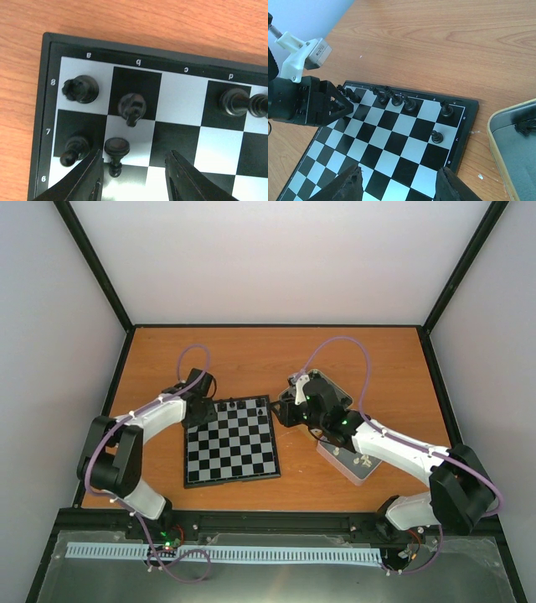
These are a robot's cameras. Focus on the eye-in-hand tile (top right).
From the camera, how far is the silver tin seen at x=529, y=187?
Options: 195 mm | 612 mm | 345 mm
195 mm
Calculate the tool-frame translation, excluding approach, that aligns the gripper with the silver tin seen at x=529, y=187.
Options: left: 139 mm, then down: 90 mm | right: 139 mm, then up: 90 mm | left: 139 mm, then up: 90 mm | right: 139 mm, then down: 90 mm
right: 139 mm, then down: 90 mm
